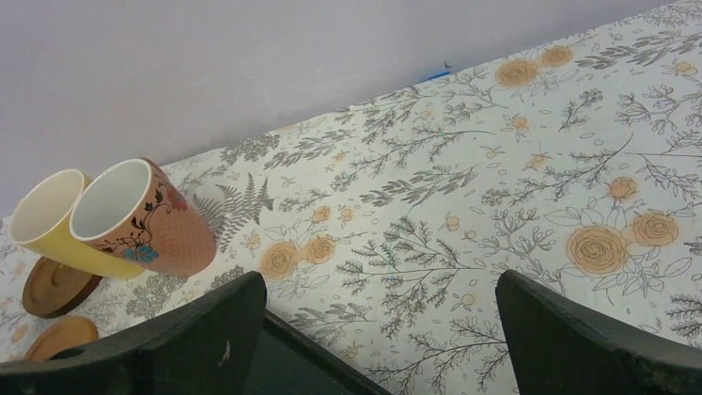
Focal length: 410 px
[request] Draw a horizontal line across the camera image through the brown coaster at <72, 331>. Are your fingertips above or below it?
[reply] above
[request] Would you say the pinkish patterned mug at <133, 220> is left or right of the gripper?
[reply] left
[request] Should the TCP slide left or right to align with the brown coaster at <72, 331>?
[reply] left
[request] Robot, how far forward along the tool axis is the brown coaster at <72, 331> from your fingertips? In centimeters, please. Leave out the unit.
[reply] 9.9
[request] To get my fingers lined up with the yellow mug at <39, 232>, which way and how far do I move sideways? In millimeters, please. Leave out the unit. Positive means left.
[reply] 314
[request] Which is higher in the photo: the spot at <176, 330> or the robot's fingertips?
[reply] the robot's fingertips
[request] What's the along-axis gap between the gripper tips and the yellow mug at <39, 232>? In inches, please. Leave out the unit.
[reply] 6.0
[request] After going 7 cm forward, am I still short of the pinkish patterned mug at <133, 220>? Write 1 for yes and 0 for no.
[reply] 1
